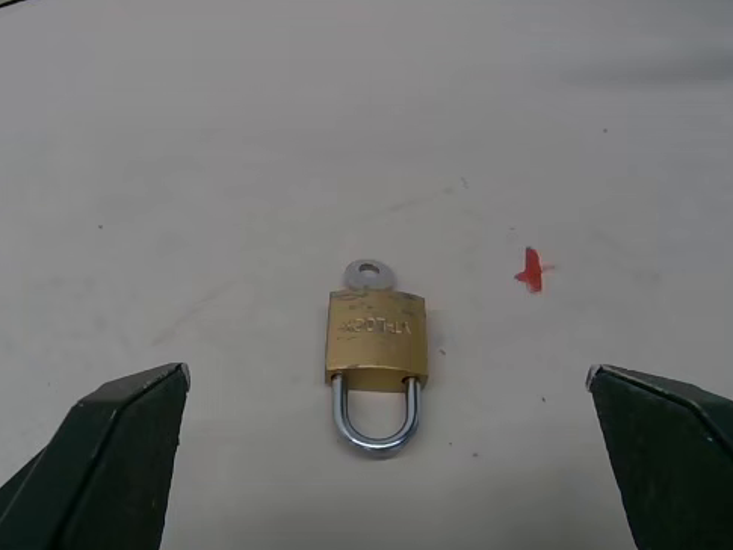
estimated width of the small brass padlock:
0.023 m.
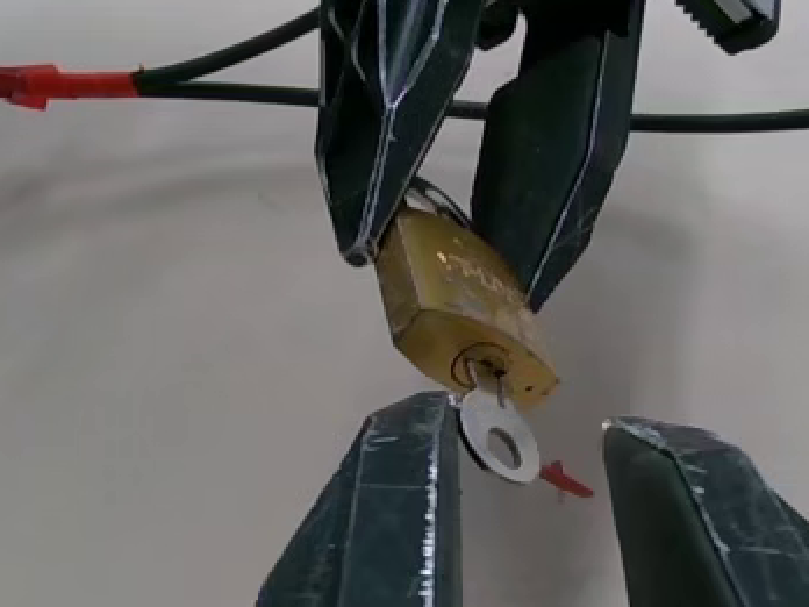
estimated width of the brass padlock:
0.030 m.
